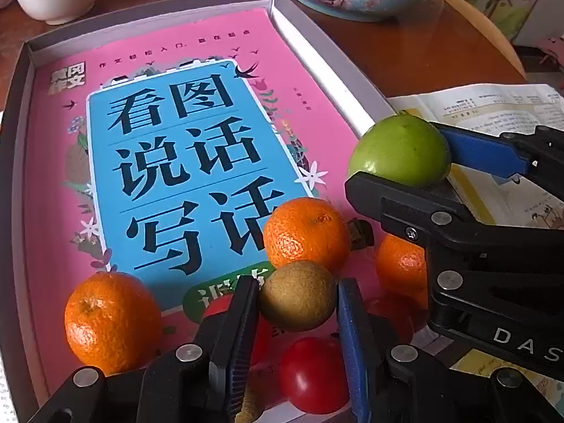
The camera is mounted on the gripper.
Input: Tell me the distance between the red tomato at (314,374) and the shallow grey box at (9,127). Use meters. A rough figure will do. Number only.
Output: 0.22
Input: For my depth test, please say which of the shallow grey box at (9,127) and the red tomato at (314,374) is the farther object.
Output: shallow grey box
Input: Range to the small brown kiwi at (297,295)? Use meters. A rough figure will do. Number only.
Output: 0.11
